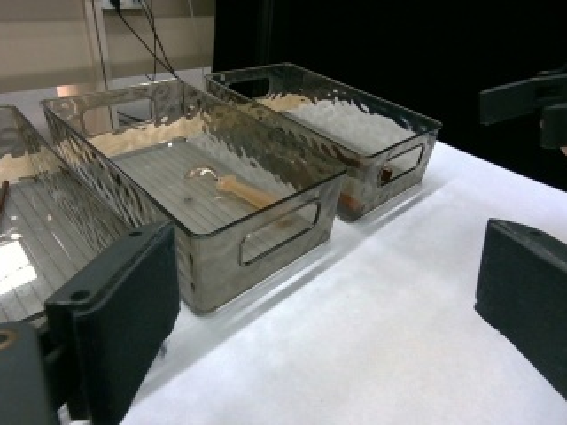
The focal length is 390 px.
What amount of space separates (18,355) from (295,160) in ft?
1.05

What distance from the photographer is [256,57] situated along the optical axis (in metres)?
1.22

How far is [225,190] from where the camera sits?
1.340 feet

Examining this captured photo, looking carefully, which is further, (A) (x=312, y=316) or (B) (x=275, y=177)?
(B) (x=275, y=177)

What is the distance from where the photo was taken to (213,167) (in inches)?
17.60

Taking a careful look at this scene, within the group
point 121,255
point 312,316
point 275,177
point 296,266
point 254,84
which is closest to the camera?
point 121,255

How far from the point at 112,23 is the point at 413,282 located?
1.49m

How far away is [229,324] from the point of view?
27.6 cm

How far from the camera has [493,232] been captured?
0.08m

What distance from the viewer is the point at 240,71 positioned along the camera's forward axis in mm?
517

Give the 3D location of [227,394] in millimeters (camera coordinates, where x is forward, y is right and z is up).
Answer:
(235, -34, -111)

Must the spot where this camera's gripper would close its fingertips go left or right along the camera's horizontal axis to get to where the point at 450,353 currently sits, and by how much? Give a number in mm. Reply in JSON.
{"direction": "right", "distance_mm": 107}

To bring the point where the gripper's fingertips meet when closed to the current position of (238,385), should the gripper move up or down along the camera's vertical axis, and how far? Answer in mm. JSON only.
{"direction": "down", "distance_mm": 100}

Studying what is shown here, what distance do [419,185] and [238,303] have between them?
286 millimetres

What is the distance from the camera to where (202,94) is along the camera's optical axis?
44.0cm

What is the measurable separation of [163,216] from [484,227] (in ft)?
1.09

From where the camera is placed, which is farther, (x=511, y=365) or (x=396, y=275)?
(x=396, y=275)

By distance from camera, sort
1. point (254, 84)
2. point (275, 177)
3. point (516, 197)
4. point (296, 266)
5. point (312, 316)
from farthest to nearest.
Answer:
point (254, 84) > point (516, 197) > point (275, 177) > point (296, 266) > point (312, 316)

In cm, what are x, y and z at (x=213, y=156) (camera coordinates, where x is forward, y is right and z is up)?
(46.6, -8.3, 6.7)

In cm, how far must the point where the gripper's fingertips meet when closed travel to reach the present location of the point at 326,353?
17.6

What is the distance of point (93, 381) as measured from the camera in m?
0.07

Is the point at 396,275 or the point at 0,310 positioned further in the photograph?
the point at 396,275

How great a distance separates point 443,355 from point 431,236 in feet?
0.47

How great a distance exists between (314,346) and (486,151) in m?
0.74

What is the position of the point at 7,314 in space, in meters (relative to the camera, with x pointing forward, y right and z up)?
(0.264, -0.185, -0.068)

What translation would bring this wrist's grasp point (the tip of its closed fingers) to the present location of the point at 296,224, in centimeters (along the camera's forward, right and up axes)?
(25.9, -0.1, -0.4)

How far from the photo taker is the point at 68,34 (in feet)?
4.36
